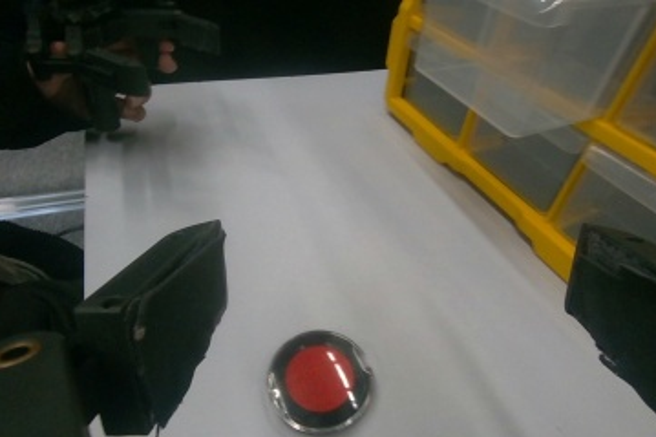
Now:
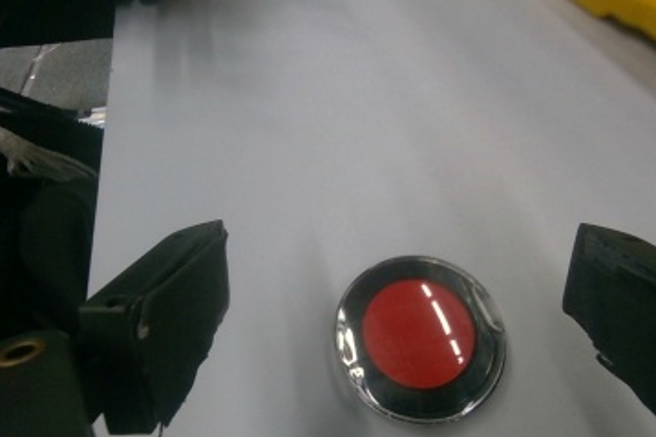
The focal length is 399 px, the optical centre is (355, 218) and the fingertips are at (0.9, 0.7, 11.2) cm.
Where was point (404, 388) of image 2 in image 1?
[311, 412]
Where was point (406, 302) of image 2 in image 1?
[312, 360]
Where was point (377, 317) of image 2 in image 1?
[293, 370]
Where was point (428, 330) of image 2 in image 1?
[326, 375]
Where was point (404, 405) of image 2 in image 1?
[311, 422]
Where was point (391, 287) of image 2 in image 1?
[302, 351]
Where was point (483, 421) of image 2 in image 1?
[360, 429]
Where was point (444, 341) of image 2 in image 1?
[336, 381]
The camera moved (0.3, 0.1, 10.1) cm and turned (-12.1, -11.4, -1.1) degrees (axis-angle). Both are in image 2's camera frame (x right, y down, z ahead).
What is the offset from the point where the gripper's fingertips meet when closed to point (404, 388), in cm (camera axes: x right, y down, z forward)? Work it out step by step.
In image 1: (311, 412)
Lens distortion: small
With the camera's turn undone = (311, 412) rotated by (12.1, 11.4, 1.1) degrees = (389, 316)
Parallax in y = 316 − 388 = -72 px
Pixels from centre = 316 − 218 = 98 px
Depth = (focal length × move down − pixels from centre × move ahead) ÷ parallax = (399 × 0.1 − 98 × 10.1) ÷ (-72) = (39.9 − 989.8) ÷ (-72) = -949.9 ÷ (-72) = 13.2 cm
Right of the camera = (x − centre x) × depth ÷ focal length = (404 − 355) × 13.2 ÷ 399 = 1.6 cm
Down from the camera = (y − centre y) × depth ÷ focal length = (388 − 218) × 13.2 ÷ 399 = 5.6 cm
From the fingertips = (right, down, depth) − fingertips = (1.6, 5.6, 13.2) − (0.9, 0.7, 11.2) = (0.7, 4.9, 2.0) cm
If I closed now, would that point be between the fingertips? no
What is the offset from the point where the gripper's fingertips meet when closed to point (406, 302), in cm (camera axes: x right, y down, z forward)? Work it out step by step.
In image 1: (312, 360)
Lens distortion: small
With the camera's turn undone = (312, 360) rotated by (12.1, 11.4, 1.1) degrees = (390, 270)
Parallax in y = 270 − 302 = -32 px
Pixels from centre = 270 − 218 = 52 px
Depth = (focal length × move down − pixels from centre × move ahead) ÷ parallax = (399 × 0.1 − 52 × 10.1) ÷ (-32) = (39.9 − 525.2) ÷ (-32) = -485.3 ÷ (-32) = 15.2 cm
Right of the camera = (x − centre x) × depth ÷ focal length = (406 − 355) × 15.2 ÷ 399 = 1.9 cm
Down from the camera = (y − centre y) × depth ÷ focal length = (302 − 218) × 15.2 ÷ 399 = 3.2 cm
From the fingertips = (right, down, depth) − fingertips = (1.9, 3.2, 15.2) − (0.9, 0.7, 11.2) = (1.0, 2.5, 4.0) cm
If I closed now, would that point be between the fingertips? no
